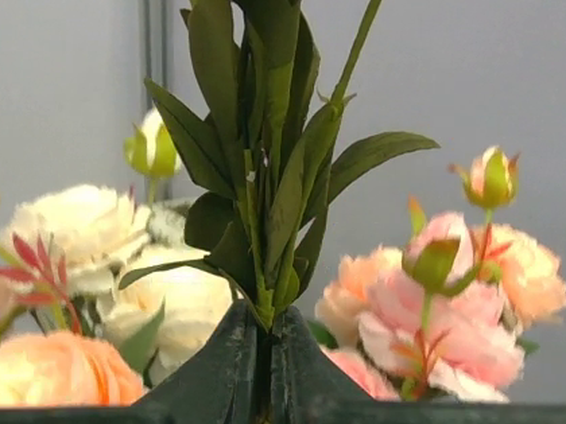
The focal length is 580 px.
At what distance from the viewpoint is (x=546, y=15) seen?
51.0 cm

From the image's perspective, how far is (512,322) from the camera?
0.956 feet

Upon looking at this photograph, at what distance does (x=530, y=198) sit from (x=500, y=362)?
386mm

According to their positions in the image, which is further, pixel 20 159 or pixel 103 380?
pixel 20 159

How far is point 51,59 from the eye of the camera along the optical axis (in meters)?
0.644

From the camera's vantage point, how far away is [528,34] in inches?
20.58

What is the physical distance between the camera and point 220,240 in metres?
0.117

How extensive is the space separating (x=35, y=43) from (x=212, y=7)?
596 mm

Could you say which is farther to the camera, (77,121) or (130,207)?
(77,121)

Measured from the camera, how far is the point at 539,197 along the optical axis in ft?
1.871

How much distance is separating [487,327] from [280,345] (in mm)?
143

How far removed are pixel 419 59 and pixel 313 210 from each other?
19.78 inches

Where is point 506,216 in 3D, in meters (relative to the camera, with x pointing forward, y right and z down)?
(0.597, 0.227, 0.005)

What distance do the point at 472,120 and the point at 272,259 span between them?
509mm

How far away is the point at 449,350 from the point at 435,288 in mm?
28

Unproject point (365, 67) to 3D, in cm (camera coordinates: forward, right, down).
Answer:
(62.0, 8.6, -15.0)

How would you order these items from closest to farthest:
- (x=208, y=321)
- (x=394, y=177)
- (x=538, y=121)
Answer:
(x=208, y=321)
(x=538, y=121)
(x=394, y=177)

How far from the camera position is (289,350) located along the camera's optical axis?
10.6cm

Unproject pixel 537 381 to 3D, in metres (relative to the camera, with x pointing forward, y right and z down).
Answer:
(0.650, 0.287, 0.192)

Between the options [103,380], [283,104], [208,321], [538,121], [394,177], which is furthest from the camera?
[394,177]

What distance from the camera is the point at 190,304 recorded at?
0.242 meters

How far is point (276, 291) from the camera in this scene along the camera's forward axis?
12.1cm

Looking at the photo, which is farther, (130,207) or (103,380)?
(130,207)
